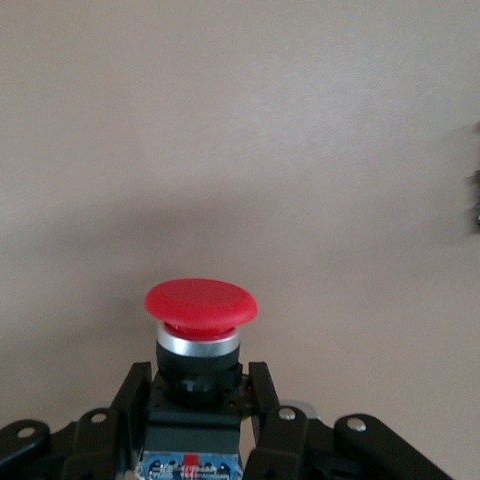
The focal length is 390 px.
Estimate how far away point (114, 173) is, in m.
0.28
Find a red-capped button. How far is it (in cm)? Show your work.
Pixel: (199, 309)
Opposite edges: (146, 309), (256, 309)
Size in pixels = 256 - 146 = 110 px
Physical size ≈ 3.6 cm
Distance from the camera = focal length · physical size / size in pixels = 390 · 3.6 / 110 = 12.8 cm
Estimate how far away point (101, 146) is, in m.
0.27
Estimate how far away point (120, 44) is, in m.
0.26
